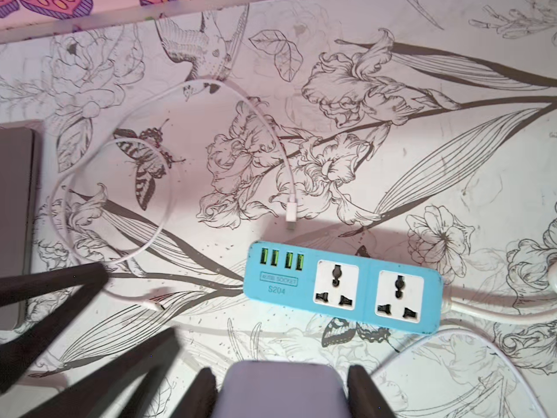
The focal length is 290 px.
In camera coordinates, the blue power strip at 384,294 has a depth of 0.233 metres.
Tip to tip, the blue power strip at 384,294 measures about 0.159 metres.
